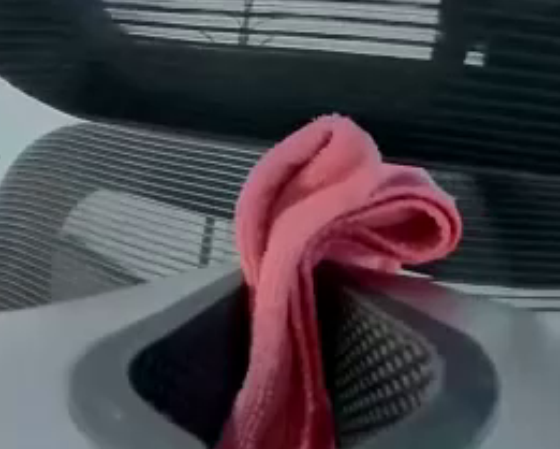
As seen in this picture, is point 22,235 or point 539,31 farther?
point 22,235

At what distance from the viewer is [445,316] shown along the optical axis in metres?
0.073

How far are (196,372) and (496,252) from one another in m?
0.109

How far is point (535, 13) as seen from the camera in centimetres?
6.0

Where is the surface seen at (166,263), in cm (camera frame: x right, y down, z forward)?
(-5.3, 2.0, 15.7)

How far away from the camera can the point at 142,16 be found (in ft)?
0.272

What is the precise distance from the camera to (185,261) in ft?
0.506

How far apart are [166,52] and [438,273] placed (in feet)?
0.416

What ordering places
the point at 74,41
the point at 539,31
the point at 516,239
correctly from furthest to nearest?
the point at 516,239 → the point at 74,41 → the point at 539,31

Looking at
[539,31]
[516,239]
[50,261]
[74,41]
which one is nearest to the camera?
[539,31]

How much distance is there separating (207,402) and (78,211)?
0.429ft

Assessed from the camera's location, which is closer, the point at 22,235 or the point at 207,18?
the point at 207,18

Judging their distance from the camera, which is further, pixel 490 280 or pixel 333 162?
pixel 490 280

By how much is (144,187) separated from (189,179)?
0.026m

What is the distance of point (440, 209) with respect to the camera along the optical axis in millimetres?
94

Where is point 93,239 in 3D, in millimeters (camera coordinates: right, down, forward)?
(-99, 13, 168)

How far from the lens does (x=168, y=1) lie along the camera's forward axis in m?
0.079

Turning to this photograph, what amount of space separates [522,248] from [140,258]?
167 mm

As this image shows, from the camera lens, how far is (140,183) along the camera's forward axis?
0.161 meters

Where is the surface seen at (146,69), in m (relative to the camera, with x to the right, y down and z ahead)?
(-0.045, -0.048, 0.094)

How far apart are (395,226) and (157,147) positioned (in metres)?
0.120

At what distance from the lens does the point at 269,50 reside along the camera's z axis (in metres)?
0.084

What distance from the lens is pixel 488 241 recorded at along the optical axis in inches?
4.55
